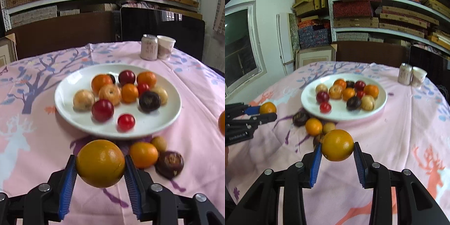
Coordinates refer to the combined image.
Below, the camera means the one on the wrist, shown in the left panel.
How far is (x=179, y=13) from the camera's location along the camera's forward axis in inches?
44.67

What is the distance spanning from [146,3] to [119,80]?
130.3 centimetres

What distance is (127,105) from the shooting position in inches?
11.93

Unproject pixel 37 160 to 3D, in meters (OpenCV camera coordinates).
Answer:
(-0.114, 0.074, 0.204)

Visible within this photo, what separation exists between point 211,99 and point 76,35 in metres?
1.085

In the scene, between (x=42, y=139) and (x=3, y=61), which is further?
(x=3, y=61)

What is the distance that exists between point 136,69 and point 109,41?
0.940 m

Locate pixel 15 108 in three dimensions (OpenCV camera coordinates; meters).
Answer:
(-0.225, -0.012, 0.299)

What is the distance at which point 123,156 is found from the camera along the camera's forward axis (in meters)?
0.108

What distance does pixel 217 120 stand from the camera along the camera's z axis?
0.283 m

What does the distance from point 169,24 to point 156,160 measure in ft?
4.435

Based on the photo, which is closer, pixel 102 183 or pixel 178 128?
pixel 102 183

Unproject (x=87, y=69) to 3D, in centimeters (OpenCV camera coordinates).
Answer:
(-6.3, -11.0, 37.3)

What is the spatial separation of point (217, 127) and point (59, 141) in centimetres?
31.6

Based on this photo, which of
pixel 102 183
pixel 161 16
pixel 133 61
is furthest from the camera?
pixel 161 16

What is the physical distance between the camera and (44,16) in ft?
3.114

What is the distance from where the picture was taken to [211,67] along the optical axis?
1403 millimetres

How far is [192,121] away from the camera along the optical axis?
28.3 cm

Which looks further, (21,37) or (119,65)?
(21,37)

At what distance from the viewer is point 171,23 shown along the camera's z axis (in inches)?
44.66

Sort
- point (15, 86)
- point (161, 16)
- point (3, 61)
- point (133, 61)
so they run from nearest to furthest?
point (15, 86) < point (133, 61) < point (3, 61) < point (161, 16)

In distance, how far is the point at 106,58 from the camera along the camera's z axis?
0.523 meters

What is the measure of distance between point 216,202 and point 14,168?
310 mm
